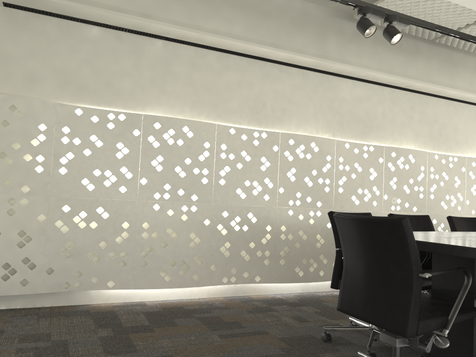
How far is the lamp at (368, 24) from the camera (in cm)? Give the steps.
Opposite edges: (380, 10), (364, 37)
Physical span ≈ 19.9 cm
Apparent span = √((380 − 364)² + (37 − 10)²) = 31 px
Focal length ≈ 410 px
Depth = focal length × physical span ÷ apparent span = 410 × 19.9 ÷ 31 = 263.2 cm
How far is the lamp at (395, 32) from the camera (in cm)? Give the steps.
Opposite edges: (393, 14), (393, 45)
Physical span ≈ 20.4 cm
Apparent span = 45 − 14 = 31 px
Depth = focal length × physical span ÷ apparent span = 410 × 20.4 ÷ 31 = 269.8 cm
